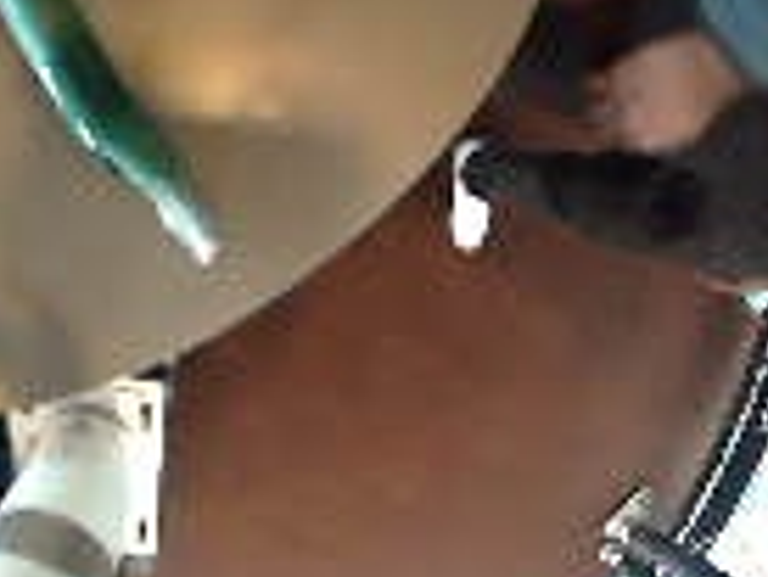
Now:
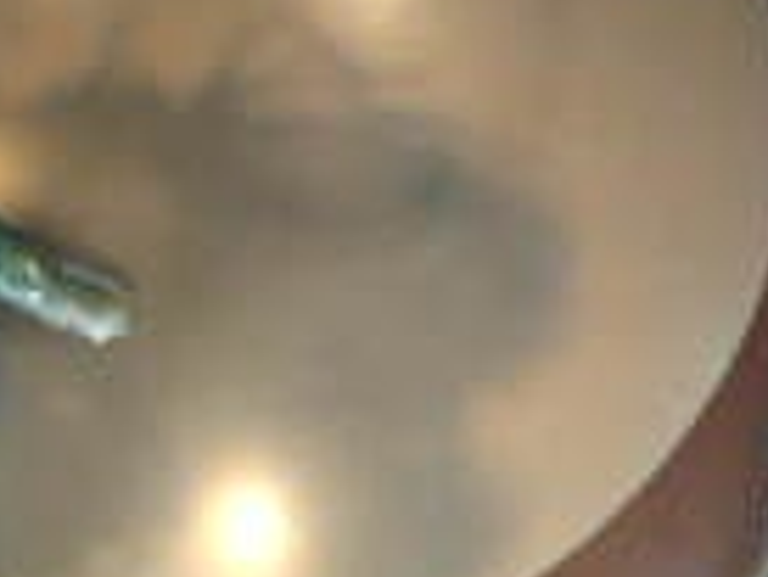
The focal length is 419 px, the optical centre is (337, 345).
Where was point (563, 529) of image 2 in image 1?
[449, 102]
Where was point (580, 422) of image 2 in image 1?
[425, 19]
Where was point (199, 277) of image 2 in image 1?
out of view
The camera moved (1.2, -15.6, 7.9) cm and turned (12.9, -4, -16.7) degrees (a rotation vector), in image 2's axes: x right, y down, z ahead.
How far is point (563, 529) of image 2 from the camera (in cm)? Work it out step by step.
Match in image 1: (449, 102)
Lens distortion: too large to triangulate
Depth ≈ 17.5 cm
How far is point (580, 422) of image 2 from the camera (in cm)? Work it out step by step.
Match in image 1: (425, 19)
Lens distortion: too large to triangulate
Depth ≈ 16.5 cm
